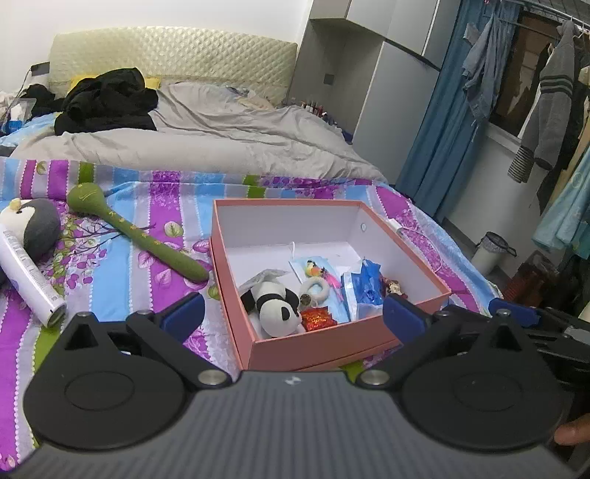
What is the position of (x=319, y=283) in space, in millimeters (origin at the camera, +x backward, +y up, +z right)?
(-533, -102, 49)

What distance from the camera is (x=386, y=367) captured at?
62mm

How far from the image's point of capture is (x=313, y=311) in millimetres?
471

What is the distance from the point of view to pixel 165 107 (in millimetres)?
1006

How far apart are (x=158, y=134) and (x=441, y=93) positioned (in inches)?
93.76

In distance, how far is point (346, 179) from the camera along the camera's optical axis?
983 millimetres

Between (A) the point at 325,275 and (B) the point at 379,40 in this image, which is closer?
(A) the point at 325,275

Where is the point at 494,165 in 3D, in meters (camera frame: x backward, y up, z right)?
(-1.847, 0.554, 1.701)

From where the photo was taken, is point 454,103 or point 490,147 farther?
point 454,103

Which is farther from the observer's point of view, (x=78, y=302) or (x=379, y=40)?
(x=379, y=40)

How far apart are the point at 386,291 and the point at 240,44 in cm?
197.4

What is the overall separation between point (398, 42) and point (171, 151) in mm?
1898

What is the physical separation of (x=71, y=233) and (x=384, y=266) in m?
0.708

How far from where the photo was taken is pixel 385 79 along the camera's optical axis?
182.0cm

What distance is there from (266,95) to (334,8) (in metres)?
0.887

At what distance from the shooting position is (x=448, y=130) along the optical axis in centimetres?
204.8

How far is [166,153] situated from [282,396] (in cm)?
79.3

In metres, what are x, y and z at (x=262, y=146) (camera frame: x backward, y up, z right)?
(-0.934, 0.297, -0.111)

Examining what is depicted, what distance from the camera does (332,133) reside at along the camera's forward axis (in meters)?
1.356

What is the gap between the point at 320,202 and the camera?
61.3cm

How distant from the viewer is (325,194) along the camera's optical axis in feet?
2.792

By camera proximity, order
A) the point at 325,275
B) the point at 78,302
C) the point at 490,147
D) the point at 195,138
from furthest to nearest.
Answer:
1. the point at 490,147
2. the point at 195,138
3. the point at 325,275
4. the point at 78,302

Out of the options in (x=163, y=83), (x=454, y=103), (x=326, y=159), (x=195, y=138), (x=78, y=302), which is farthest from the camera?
(x=454, y=103)
